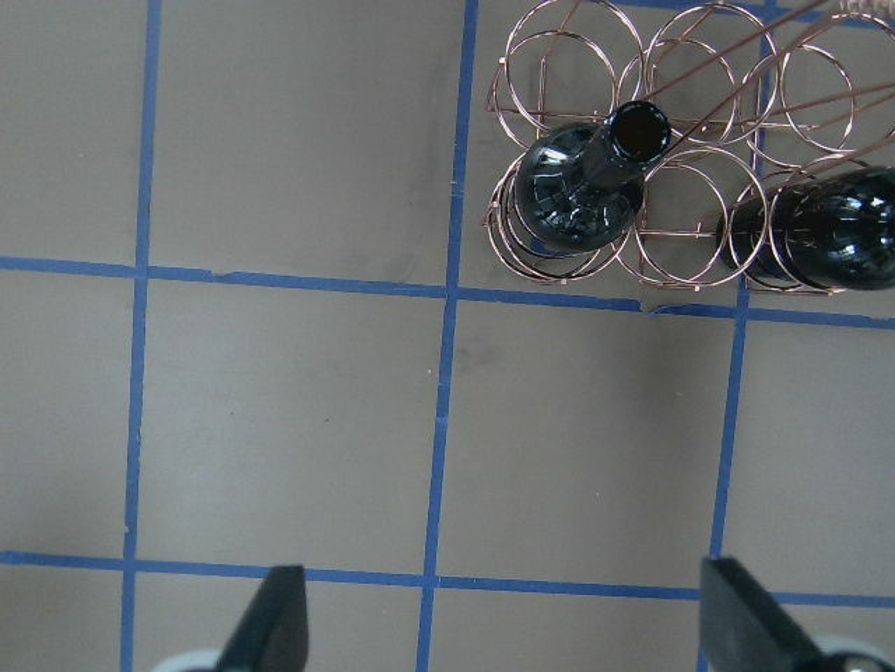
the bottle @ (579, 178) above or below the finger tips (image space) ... Above.
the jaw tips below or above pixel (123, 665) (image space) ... Above.
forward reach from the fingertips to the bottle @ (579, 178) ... 17.7 centimetres.
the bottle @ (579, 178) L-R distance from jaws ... Right by 5.2 centimetres.
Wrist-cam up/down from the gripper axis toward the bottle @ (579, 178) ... Up.
